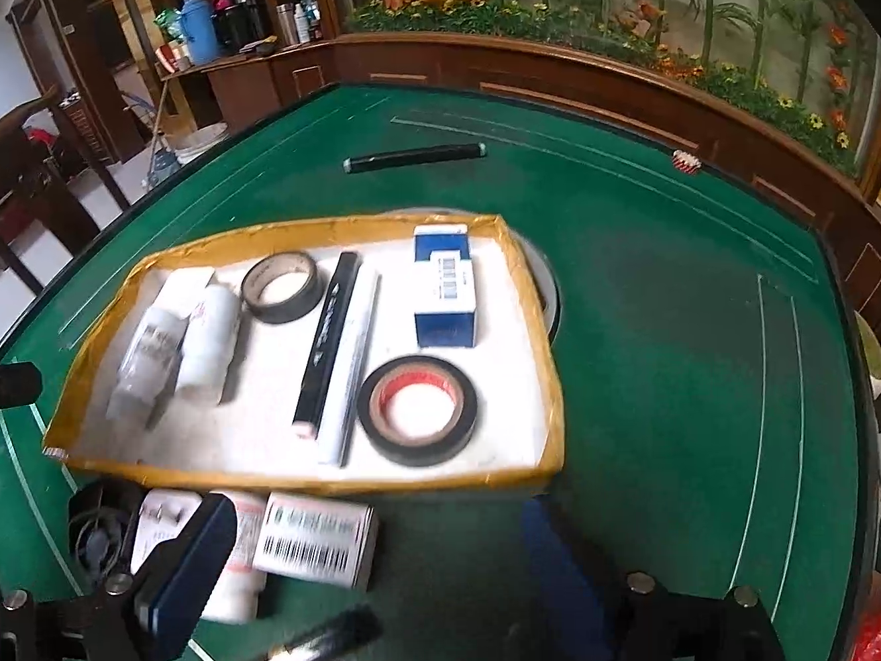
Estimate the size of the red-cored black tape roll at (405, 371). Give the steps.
True span ≈ 5.9 cm
Edges: (366, 436), (471, 383)
Span in pixels = √((471 − 366)² + (436 − 383)²) = 118 px
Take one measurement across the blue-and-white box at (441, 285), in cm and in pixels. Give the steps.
True span ≈ 3.3 cm
Edges: (414, 287), (474, 284)
Span in pixels = √((474 − 414)² + (287 − 284)²) = 60 px
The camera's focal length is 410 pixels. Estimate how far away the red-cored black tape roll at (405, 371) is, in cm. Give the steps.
Depth = focal length × true span ÷ span in pixels = 410 × 5.9 ÷ 118 = 20.5 cm
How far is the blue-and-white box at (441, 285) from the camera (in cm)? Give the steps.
Depth = focal length × true span ÷ span in pixels = 410 × 3.3 ÷ 60 = 22.6 cm
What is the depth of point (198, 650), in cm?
16.2
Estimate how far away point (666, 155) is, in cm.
35.5
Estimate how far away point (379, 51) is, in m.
1.026
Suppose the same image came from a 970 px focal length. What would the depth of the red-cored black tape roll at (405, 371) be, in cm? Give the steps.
Depth = focal length × true span ÷ span in pixels = 970 × 5.9 ÷ 118 = 48.5 cm
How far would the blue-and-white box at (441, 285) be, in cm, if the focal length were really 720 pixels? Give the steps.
Depth = focal length × true span ÷ span in pixels = 720 × 3.3 ÷ 60 = 39.6 cm
